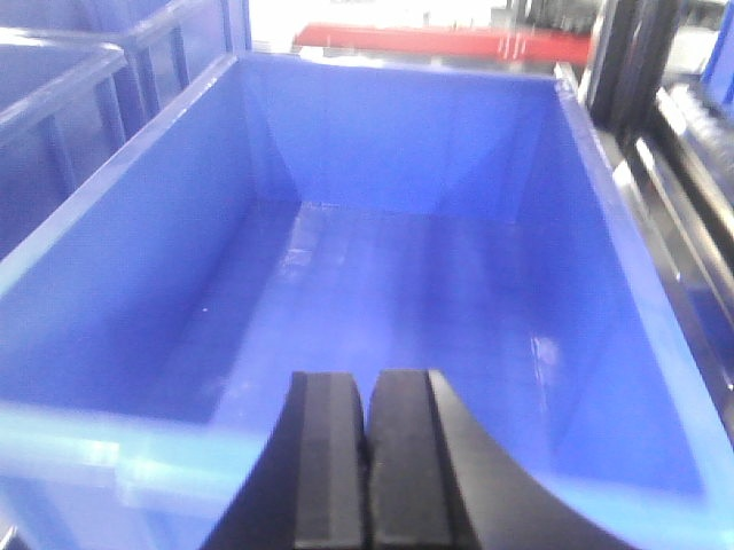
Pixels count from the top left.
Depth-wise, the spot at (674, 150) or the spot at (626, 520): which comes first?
the spot at (626, 520)
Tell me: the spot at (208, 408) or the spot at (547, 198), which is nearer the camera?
the spot at (208, 408)
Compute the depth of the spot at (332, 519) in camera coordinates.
0.072 m
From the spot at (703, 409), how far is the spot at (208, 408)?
0.323 m
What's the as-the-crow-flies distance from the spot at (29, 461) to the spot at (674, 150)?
0.839 m
